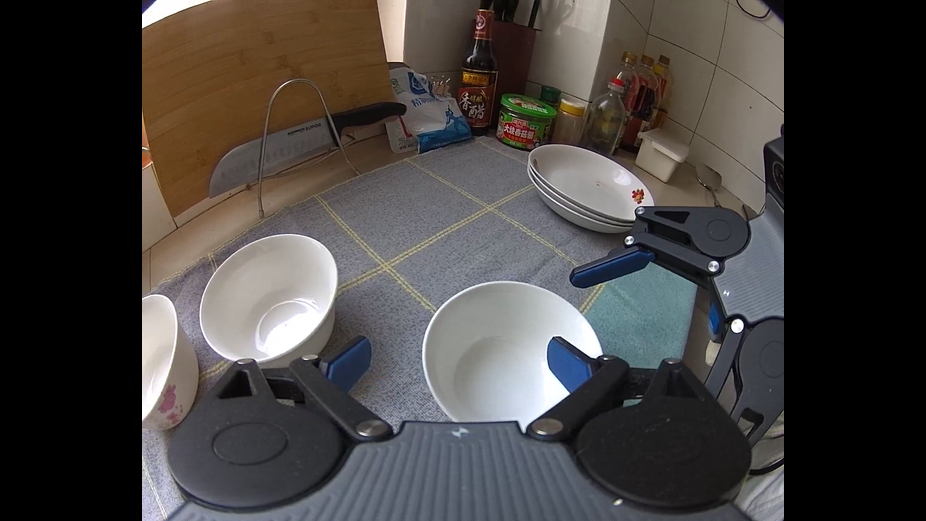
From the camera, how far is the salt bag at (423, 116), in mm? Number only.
428

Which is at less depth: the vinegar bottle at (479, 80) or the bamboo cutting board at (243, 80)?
bamboo cutting board

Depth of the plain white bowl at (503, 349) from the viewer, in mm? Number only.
191

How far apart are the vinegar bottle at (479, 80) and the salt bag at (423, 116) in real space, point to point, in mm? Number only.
124

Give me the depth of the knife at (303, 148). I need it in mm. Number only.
318

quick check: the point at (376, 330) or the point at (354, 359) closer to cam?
point at (354, 359)

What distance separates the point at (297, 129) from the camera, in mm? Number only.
297

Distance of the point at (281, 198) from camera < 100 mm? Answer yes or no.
no

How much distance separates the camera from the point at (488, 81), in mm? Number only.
445

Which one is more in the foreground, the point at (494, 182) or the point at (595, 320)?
point at (595, 320)

